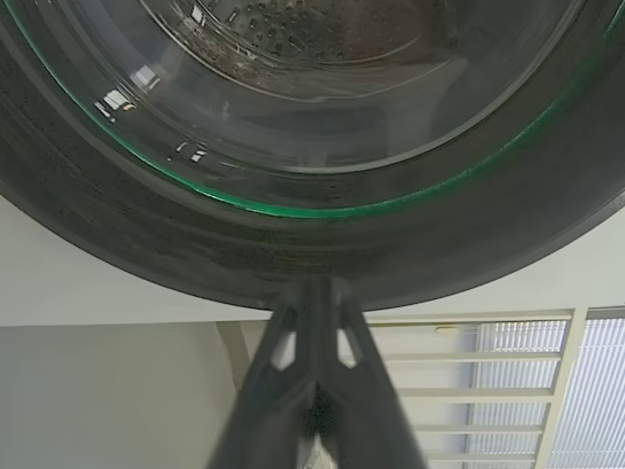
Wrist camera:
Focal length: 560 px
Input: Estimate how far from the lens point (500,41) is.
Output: That's 32.5 cm.
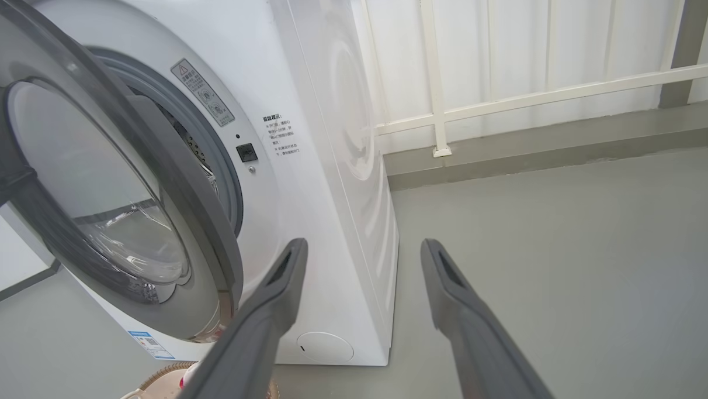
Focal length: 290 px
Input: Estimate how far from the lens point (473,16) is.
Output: That's 99.8 cm.
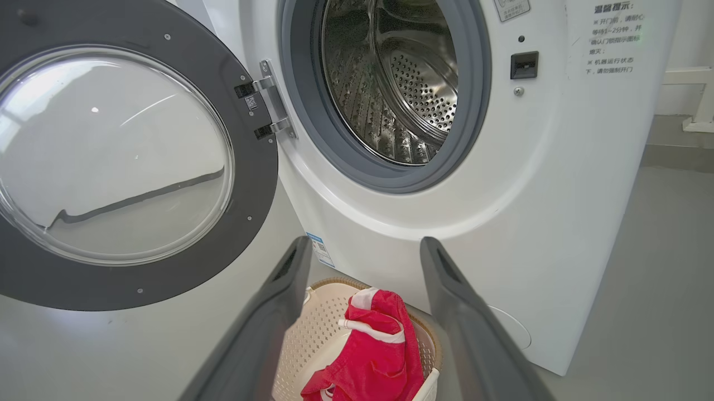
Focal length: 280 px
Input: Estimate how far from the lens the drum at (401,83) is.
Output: That's 67.0 cm.
